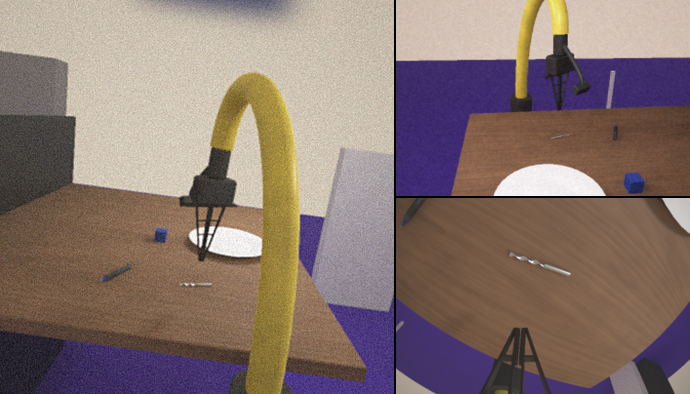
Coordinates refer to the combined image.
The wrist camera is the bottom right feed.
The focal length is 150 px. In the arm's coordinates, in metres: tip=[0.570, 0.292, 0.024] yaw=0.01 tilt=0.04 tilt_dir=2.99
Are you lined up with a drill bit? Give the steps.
Drill bit: pixel (542, 264)
Spot straight below the gripper: (527, 287)
Error right in the image ≈ 0.018 m
Error up in the image ≈ 0.032 m
Image right, in the arm's axes = (cos(yaw), sin(yaw)) = (cos(0.01), sin(0.01)) = (1.000, 0.010)
Image up, in the arm's axes = (-sin(yaw), cos(yaw)) = (-0.010, 1.000)
Move = error right × image right + error up × image up = 0.018 × (1.000, 0.010) + 0.032 × (-0.010, 1.000) = (0.018, 0.032) m
New position = tip + move = (0.570, 0.292) + (0.018, 0.032) = (0.588, 0.324) m
Distance to move = √(0.018² + 0.032²) = 0.037 m
Lined up (within 0.02 m)? 0.037 ≥ 0.02, so no
